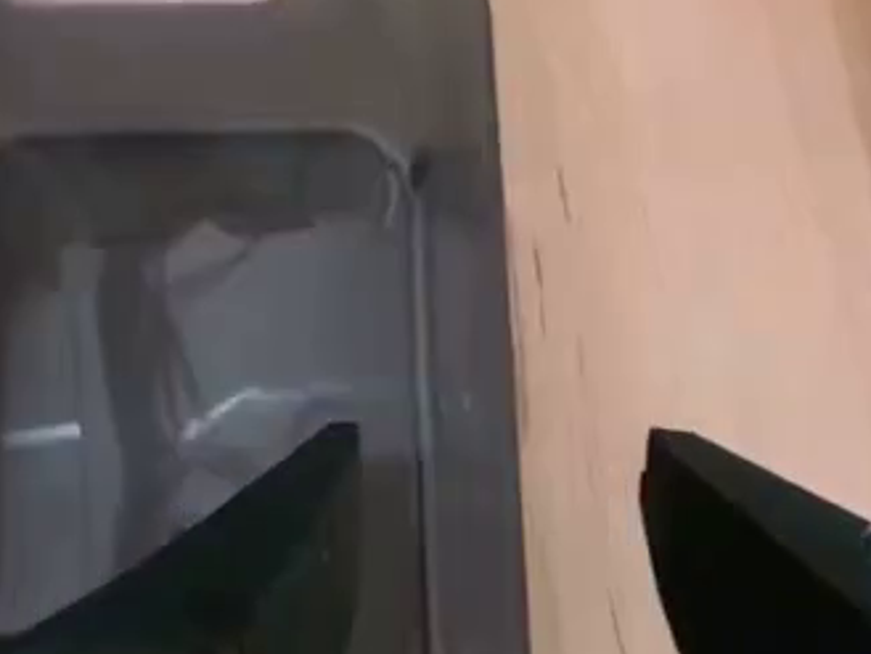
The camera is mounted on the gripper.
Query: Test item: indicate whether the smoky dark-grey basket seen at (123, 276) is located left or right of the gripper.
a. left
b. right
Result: a.
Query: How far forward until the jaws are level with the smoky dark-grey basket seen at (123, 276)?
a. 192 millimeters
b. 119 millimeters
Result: b.
